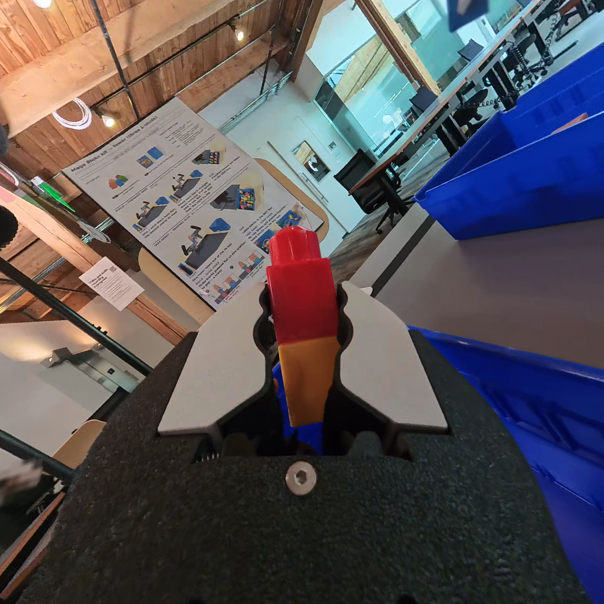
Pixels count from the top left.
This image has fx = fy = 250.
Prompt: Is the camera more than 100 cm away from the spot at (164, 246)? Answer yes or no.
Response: No.

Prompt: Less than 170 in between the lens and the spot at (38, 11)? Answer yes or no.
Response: Yes.

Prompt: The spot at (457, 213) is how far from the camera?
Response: 36.3 cm.

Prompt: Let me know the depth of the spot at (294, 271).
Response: 11.7 cm.

